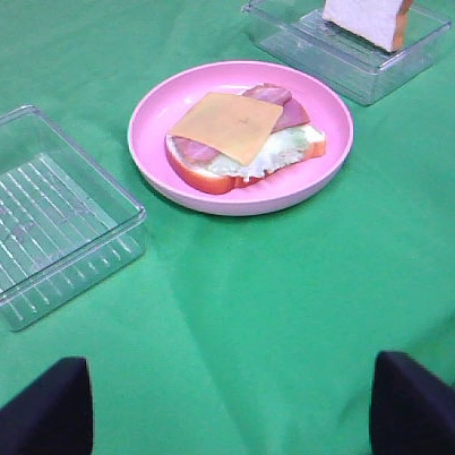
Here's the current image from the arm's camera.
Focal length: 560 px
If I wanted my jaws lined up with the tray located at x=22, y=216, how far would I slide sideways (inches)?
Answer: 7.0 in left.
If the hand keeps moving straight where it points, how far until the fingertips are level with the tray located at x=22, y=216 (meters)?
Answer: The tray located at x=22, y=216: 0.375 m.
